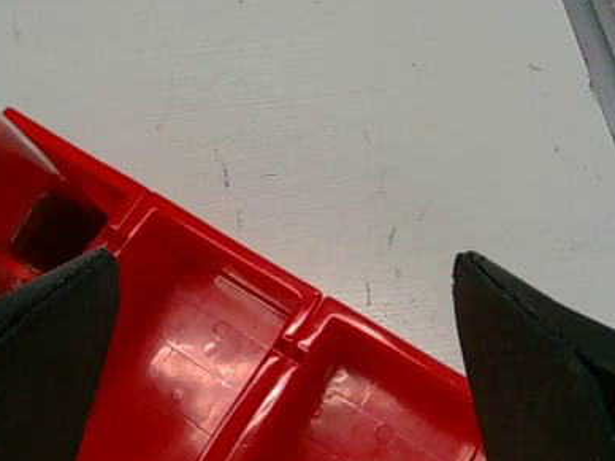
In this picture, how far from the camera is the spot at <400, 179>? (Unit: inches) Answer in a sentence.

The spot at <400, 179> appears at a camera distance of 17.2 inches.

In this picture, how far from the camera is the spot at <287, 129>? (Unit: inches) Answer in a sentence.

The spot at <287, 129> appears at a camera distance of 18.1 inches.

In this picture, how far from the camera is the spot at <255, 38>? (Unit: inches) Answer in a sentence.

The spot at <255, 38> appears at a camera distance of 19.3 inches.

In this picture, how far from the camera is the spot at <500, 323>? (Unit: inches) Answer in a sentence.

The spot at <500, 323> appears at a camera distance of 4.4 inches.

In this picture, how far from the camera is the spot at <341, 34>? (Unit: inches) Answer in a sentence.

The spot at <341, 34> appears at a camera distance of 19.1 inches.

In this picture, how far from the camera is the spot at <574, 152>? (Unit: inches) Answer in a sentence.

The spot at <574, 152> appears at a camera distance of 17.0 inches.

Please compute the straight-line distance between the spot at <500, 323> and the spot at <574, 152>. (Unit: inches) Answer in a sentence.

The Euclidean distance from the spot at <500, 323> to the spot at <574, 152> measures 14.2 inches.

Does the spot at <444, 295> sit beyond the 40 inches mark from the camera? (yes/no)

No

